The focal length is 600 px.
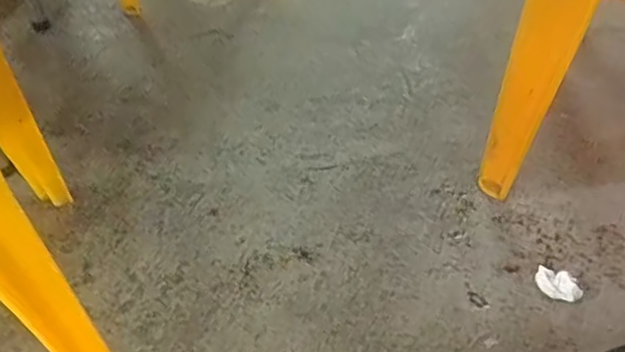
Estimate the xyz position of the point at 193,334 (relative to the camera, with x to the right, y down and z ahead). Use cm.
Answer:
(-17.5, 23.4, 88.8)

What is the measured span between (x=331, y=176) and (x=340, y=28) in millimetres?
482

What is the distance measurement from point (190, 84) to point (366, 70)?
0.398m

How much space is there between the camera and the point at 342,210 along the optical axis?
105.5cm

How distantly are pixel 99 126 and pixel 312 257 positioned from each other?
0.562 m

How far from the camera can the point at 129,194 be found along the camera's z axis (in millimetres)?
1081

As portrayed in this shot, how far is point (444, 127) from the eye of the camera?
3.957 feet

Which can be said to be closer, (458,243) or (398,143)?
(458,243)

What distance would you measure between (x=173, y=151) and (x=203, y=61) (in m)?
0.307

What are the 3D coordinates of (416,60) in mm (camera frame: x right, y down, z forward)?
(235, -261, 1356)

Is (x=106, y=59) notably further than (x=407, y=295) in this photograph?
Yes

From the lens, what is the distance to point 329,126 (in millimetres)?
1198

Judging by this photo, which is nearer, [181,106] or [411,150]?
[411,150]

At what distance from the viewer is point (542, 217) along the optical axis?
1.026 metres

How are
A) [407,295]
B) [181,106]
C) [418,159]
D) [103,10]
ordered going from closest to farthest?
[407,295] < [418,159] < [181,106] < [103,10]

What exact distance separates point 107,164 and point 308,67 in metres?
0.513

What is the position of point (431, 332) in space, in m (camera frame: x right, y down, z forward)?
(0.175, 0.231, 0.887)

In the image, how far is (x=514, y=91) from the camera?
38.08 inches

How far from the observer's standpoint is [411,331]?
2.915 ft

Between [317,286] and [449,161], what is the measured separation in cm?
37.7

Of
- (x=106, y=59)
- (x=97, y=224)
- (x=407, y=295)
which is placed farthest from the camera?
(x=106, y=59)

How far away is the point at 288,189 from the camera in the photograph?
1.100 metres

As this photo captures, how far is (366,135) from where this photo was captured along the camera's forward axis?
1188 mm
